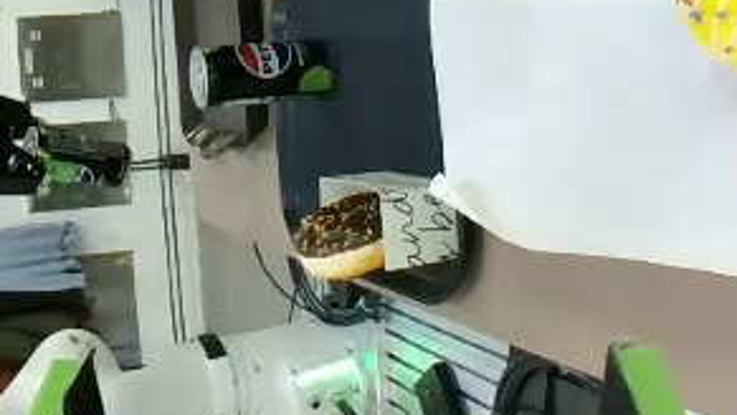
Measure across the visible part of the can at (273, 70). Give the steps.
Physical size ≈ 10.9 cm
Opposite edges: (191, 78), (327, 66)
Size in pixels = √((327 - 191)² + (78 - 66)²) = 137 px
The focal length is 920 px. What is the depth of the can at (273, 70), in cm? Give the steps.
Distance from the camera = focal length · physical size / size in pixels = 920 · 10.9 / 137 = 73.2 cm
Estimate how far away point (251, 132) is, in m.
0.909
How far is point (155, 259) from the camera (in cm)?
322.3
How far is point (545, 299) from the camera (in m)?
0.514
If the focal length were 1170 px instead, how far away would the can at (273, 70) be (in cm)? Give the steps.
Distance from the camera = focal length · physical size / size in pixels = 1170 · 10.9 / 137 = 93.1 cm
